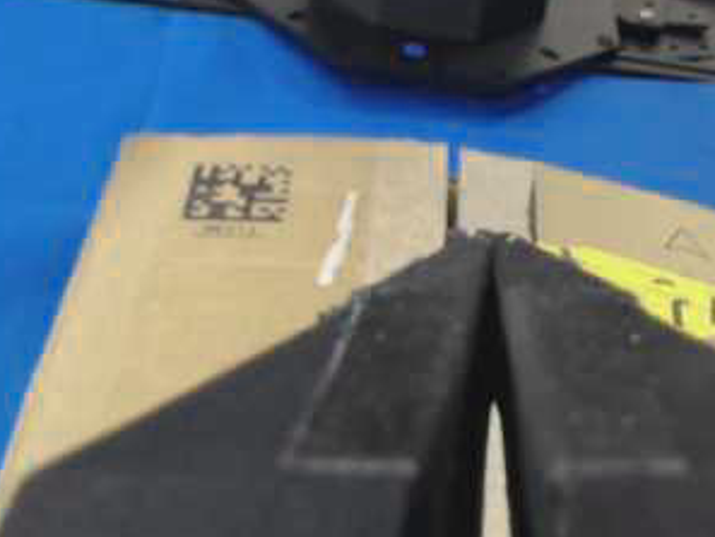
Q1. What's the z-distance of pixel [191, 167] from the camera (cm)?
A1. Approx. 48.7cm.

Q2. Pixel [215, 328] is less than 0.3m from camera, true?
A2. No.

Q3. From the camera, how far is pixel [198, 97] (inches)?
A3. Approx. 28.9in.

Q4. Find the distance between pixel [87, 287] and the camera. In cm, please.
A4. Approx. 43.8cm.

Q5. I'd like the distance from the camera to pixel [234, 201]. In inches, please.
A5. Approx. 18.6in.

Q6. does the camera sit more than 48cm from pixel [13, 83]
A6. Yes.

